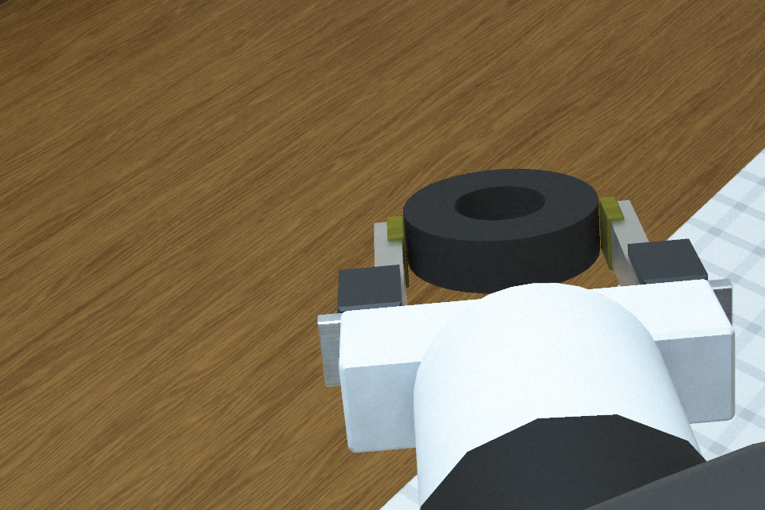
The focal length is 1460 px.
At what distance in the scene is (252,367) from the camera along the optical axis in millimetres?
1882

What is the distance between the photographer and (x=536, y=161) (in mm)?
2198

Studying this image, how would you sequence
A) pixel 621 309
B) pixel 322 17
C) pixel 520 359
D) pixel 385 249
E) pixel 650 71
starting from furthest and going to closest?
pixel 322 17 > pixel 650 71 > pixel 385 249 > pixel 621 309 > pixel 520 359

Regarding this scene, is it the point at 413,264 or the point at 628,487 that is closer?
the point at 628,487

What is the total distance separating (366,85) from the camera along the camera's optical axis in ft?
7.768

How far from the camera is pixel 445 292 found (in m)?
1.980

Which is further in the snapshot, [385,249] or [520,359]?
[385,249]

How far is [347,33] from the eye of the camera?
2492 millimetres

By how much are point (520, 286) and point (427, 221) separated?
119mm

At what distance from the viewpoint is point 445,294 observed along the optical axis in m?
1.977

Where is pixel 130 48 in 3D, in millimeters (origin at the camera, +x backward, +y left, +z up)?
(-2477, 429, 351)

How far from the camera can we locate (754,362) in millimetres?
795

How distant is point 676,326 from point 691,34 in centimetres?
213.8

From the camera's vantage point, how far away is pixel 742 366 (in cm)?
79.3

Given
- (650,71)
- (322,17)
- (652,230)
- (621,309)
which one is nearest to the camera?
(621,309)

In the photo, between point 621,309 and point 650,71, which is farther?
point 650,71

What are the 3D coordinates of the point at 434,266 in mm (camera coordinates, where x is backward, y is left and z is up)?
(-492, -18, -4)

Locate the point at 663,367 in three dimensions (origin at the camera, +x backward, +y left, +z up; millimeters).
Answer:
(-371, -71, -29)

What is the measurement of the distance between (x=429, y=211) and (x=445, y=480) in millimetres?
200

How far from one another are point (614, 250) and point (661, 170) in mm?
1726

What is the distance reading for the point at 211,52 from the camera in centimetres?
245.7

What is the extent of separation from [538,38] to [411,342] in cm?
210.7

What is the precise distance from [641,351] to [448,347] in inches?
1.94
